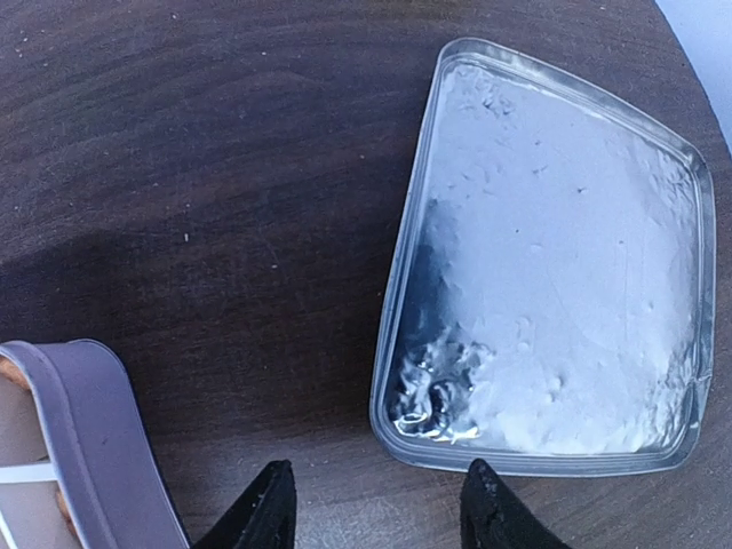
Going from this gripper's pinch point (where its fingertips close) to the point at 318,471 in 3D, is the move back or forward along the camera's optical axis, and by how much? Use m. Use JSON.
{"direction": "forward", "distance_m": 0.043}

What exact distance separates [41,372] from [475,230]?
0.525ft

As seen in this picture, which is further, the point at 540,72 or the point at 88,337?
the point at 540,72

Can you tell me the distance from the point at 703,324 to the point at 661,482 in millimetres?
93

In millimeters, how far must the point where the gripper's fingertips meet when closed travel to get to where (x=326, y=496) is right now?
57

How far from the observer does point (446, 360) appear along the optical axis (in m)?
0.14

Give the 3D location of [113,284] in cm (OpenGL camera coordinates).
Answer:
(-10.5, -0.5, -13.4)

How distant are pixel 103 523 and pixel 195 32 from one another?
207 mm

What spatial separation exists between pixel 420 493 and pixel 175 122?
0.613 feet

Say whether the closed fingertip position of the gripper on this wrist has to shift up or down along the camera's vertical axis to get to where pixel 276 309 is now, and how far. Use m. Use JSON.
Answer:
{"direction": "up", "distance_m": 0.040}

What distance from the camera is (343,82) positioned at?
0.16 meters

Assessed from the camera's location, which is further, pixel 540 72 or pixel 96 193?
pixel 540 72

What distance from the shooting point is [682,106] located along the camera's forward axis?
0.633 ft

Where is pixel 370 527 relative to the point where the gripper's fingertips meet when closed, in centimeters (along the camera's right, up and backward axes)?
(-0.2, -4.9, -4.1)

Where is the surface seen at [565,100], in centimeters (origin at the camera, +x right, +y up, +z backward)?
(10.1, 9.0, -17.3)

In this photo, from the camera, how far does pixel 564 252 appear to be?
0.521 ft

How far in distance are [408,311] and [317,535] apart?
0.325 ft

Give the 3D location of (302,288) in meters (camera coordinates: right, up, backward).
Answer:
(-0.026, -0.007, -0.144)

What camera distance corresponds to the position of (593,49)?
186 millimetres

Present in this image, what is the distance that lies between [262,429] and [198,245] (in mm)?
75

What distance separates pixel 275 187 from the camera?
0.15 meters

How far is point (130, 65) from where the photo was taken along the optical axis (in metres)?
0.15

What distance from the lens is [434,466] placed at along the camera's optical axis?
0.433ft

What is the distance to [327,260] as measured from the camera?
147 millimetres

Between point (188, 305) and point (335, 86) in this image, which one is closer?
point (188, 305)
